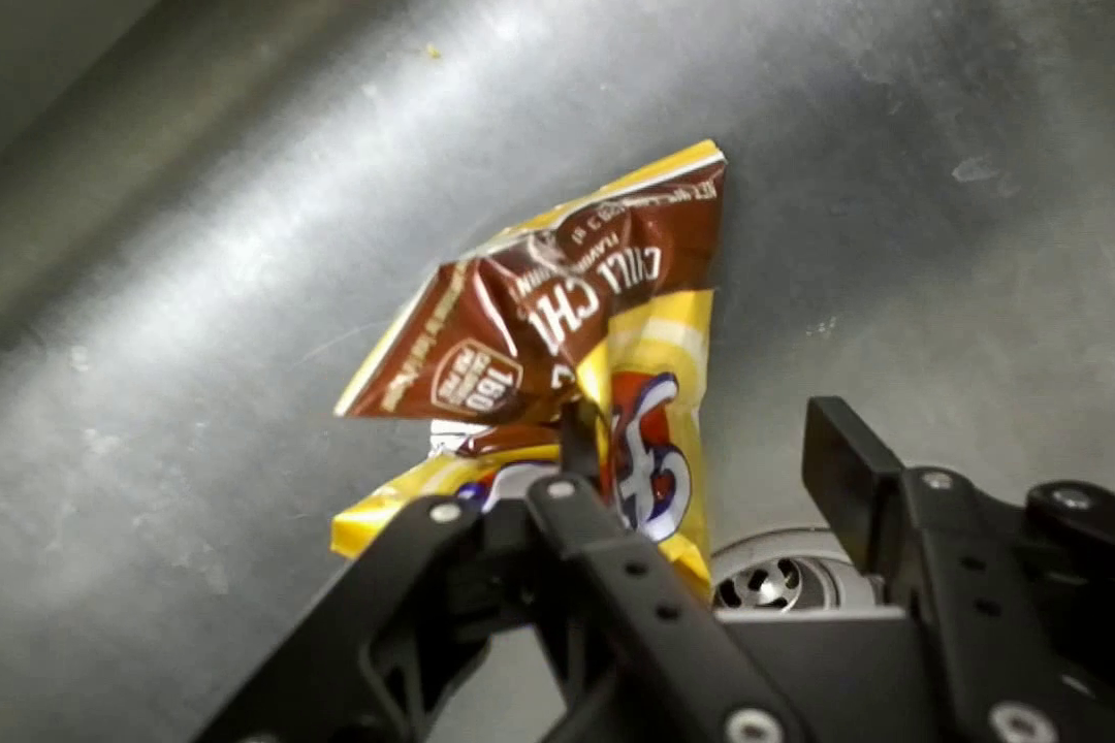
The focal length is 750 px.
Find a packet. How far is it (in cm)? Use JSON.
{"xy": [561, 318], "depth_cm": 17.0}
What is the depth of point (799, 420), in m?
0.24
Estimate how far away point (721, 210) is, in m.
0.20
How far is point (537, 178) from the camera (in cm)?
21.2
